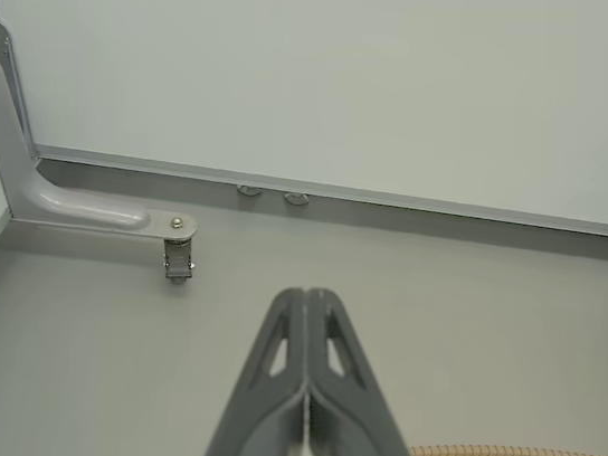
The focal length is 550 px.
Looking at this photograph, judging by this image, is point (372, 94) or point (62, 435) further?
point (372, 94)

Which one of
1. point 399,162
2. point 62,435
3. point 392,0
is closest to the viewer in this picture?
point 62,435

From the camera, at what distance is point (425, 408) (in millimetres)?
601

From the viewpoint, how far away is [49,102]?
28.48 inches

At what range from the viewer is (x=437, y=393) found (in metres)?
0.619

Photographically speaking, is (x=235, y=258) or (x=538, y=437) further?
(x=235, y=258)

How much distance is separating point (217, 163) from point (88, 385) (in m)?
0.347

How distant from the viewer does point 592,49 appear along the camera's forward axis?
66.3 cm

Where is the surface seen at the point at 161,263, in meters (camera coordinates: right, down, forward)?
(-0.191, 0.047, 0.729)

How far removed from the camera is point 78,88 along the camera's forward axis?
71.3 centimetres

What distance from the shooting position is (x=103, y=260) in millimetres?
720

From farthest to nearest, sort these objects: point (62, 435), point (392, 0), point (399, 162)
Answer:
point (399, 162)
point (392, 0)
point (62, 435)

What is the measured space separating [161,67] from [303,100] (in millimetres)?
177

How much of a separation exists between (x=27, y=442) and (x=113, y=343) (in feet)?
0.476

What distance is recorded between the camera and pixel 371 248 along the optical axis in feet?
2.675

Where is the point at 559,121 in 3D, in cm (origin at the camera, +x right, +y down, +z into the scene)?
(32.2, -13.3, 71.6)

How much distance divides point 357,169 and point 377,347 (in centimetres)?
24.8

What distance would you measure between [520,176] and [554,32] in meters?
0.186

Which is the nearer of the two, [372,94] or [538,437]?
[538,437]

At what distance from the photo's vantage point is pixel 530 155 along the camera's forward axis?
745 mm

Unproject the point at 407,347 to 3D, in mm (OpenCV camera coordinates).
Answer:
(131, 149, 672)

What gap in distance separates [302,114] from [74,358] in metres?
0.408

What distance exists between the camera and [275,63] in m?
0.685
